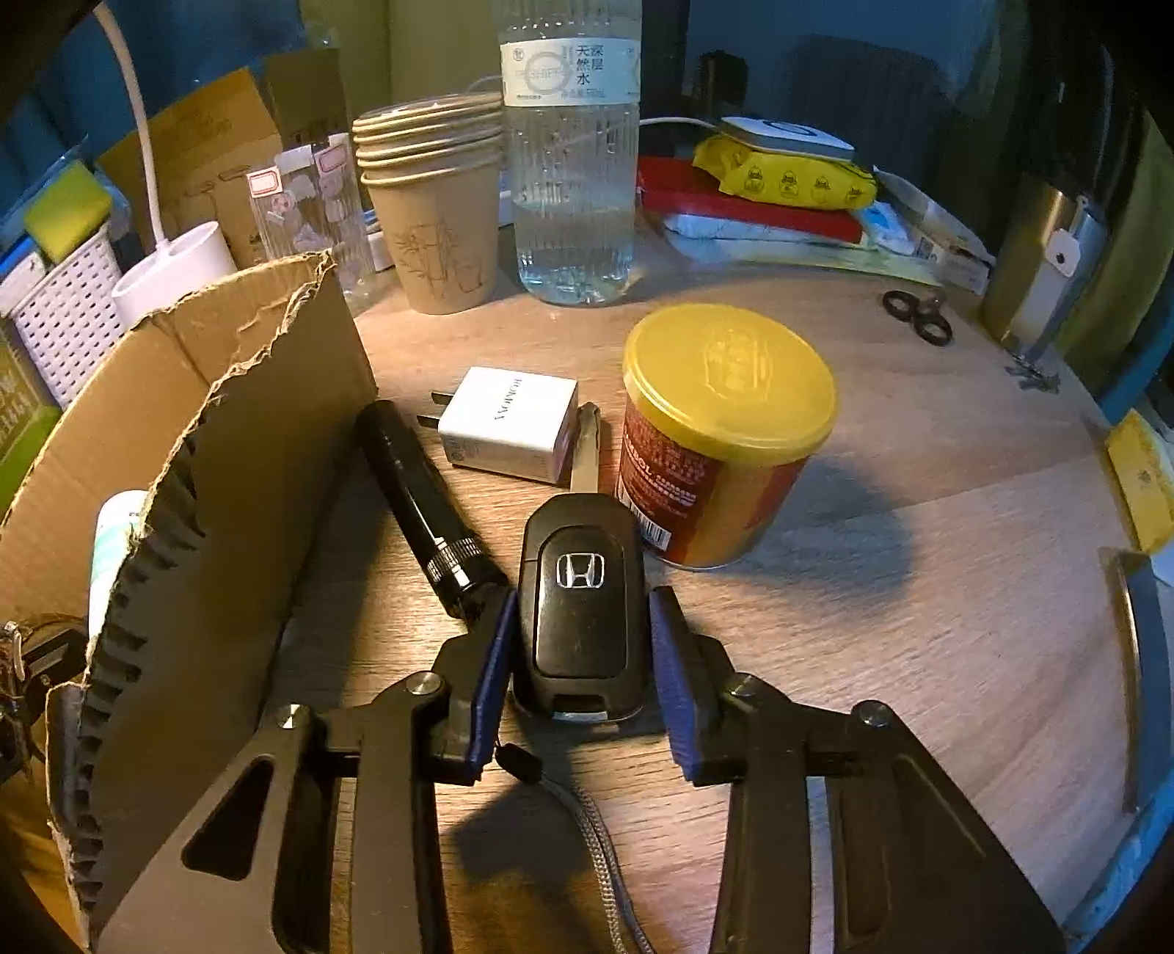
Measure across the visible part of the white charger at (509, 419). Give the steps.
True size ≈ 3.8 cm
Endpoints: (499, 473), (518, 371)
Apparent size = √((518 - 499)² + (473 - 371)²) = 104 px
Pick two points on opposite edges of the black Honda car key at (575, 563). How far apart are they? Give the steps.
True size ≈ 3.3 cm
Endpoints: (522, 563), (642, 563)
Apparent size = 642 - 522 = 120 px
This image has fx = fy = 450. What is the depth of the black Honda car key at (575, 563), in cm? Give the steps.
Distance = focal length × true size / apparent size = 450 × 3.3 / 120 = 12.4 cm
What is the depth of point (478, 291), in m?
0.22
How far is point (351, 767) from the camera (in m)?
0.06
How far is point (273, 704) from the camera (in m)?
0.10
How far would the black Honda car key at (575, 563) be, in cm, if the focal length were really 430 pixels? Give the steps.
Distance = focal length × true size / apparent size = 430 × 3.3 / 120 = 11.8 cm
